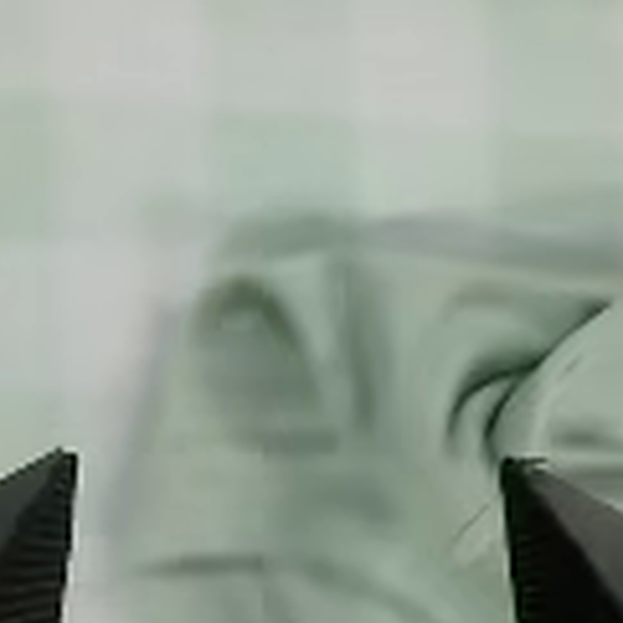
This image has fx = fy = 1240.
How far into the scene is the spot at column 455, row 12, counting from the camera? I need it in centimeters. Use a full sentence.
The spot at column 455, row 12 lies at roughly 32.6 centimeters from the camera.
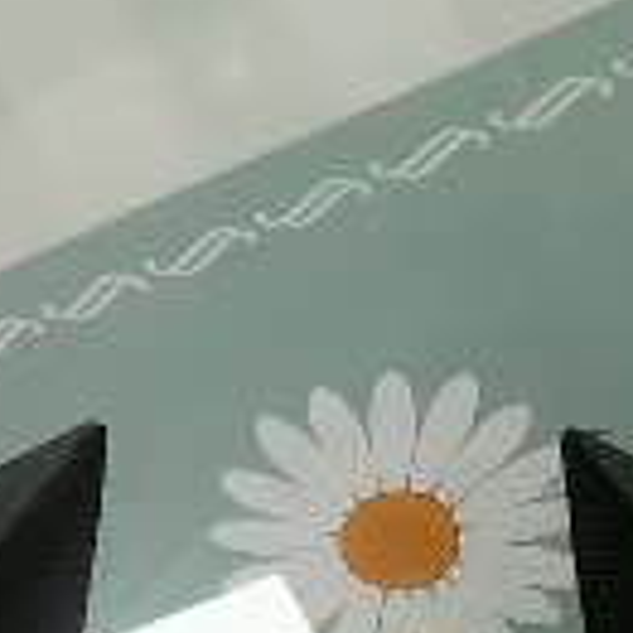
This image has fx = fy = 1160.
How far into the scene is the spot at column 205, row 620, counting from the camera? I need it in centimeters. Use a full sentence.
The spot at column 205, row 620 lies at roughly 38.4 centimeters from the camera.
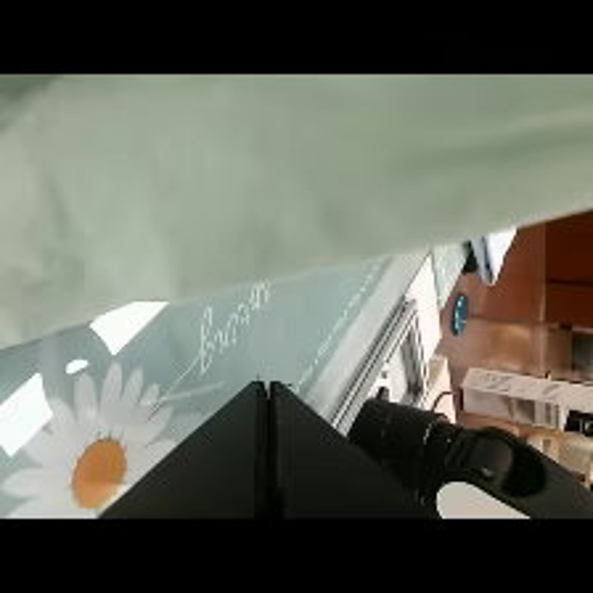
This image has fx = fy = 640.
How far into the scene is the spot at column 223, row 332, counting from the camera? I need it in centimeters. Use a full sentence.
The spot at column 223, row 332 lies at roughly 43.2 centimeters from the camera.
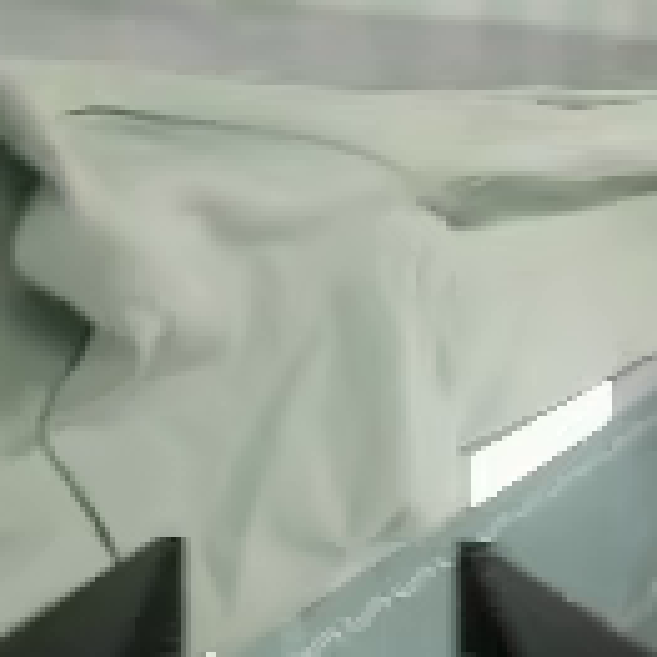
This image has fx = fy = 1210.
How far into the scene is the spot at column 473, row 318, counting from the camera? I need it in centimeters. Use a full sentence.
The spot at column 473, row 318 lies at roughly 48.6 centimeters from the camera.
